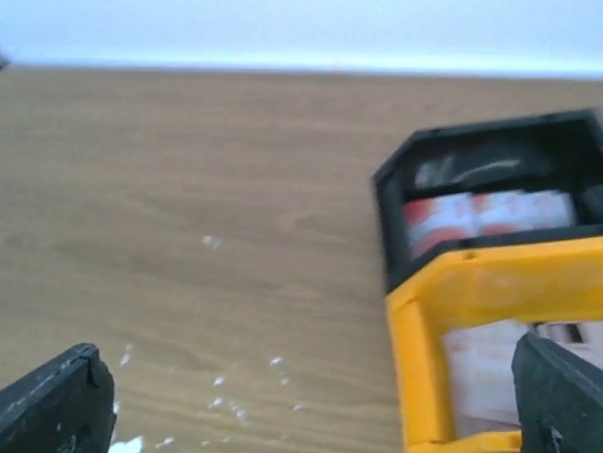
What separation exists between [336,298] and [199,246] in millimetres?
144

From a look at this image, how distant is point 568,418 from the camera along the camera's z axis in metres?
0.08

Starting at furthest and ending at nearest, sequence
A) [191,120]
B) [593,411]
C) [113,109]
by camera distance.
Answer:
[113,109], [191,120], [593,411]

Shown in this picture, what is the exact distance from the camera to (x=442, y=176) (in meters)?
0.44

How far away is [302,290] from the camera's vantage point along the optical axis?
0.43 meters

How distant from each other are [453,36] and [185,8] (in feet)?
1.06

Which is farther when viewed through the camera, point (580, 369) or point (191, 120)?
point (191, 120)

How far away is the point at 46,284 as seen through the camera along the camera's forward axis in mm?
490

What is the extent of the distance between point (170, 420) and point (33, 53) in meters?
0.63

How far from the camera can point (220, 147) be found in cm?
56.2

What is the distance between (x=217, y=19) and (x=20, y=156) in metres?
0.29

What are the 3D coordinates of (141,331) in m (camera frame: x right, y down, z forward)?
(-0.134, 0.088, 0.438)

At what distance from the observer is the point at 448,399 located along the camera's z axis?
0.34 metres

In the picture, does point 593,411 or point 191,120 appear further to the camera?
point 191,120

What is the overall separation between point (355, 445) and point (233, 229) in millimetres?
222

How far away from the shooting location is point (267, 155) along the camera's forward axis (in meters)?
0.54

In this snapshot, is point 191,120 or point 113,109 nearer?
point 191,120

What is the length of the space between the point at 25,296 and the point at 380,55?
1.492 ft

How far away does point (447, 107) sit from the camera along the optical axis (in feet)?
1.75

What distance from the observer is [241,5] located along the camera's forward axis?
593 mm

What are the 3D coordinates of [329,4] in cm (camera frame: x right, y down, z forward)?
(3.1, -24.9, 56.1)

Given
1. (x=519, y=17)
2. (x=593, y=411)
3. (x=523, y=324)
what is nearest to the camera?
(x=593, y=411)

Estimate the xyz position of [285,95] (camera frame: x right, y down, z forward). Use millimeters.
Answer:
(-18, -155, 597)
